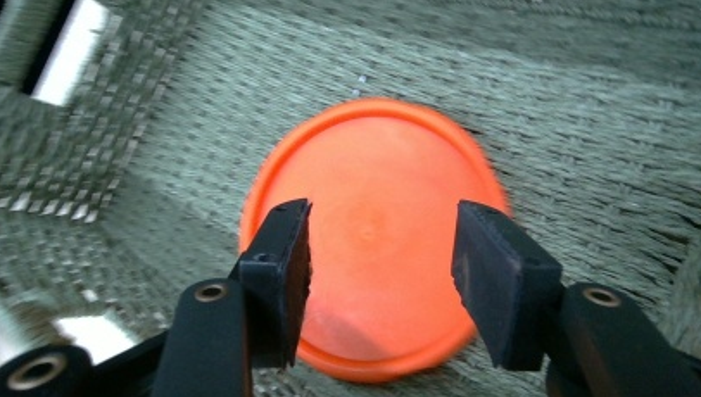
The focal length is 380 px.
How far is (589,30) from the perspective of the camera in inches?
7.55

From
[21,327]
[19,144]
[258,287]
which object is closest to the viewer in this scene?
[258,287]

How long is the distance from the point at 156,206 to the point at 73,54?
235mm

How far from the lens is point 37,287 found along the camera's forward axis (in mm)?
188

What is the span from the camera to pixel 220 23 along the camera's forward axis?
1.028 feet

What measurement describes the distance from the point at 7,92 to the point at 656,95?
0.371 meters

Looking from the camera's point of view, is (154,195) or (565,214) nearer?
(565,214)

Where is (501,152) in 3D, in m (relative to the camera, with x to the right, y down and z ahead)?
(0.079, -0.024, 0.198)

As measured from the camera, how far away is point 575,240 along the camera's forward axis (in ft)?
0.578

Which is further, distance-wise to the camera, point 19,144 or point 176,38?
point 176,38

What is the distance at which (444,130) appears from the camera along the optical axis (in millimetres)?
191

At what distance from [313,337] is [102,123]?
9.46 inches

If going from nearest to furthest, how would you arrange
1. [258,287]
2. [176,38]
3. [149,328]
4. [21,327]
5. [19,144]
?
[258,287]
[21,327]
[149,328]
[19,144]
[176,38]

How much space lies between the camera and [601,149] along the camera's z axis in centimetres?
17.9

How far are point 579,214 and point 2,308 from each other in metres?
0.265

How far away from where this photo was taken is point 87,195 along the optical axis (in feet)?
0.995

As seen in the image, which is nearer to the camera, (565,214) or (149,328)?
(565,214)

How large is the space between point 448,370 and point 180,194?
227 mm

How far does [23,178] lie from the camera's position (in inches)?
10.39

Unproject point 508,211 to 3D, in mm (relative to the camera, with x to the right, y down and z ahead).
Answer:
(78, 6, 186)

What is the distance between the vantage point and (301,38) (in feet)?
0.894

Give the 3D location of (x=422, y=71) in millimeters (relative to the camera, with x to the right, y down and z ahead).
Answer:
(43, -76, 226)

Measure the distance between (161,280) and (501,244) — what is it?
0.264 m
